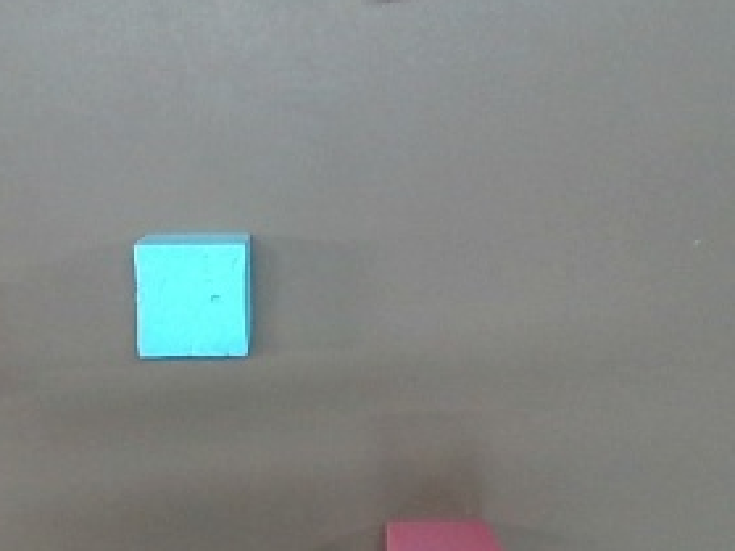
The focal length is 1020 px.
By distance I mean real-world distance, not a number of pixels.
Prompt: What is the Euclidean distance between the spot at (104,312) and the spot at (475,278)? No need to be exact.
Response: 21 cm

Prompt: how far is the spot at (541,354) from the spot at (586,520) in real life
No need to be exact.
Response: 11 cm

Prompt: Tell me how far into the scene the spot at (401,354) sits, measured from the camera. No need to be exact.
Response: 60 cm

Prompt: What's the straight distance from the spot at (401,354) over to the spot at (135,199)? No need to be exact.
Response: 18 cm

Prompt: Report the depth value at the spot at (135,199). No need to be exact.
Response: 57 cm

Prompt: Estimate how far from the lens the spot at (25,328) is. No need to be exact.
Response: 58 cm

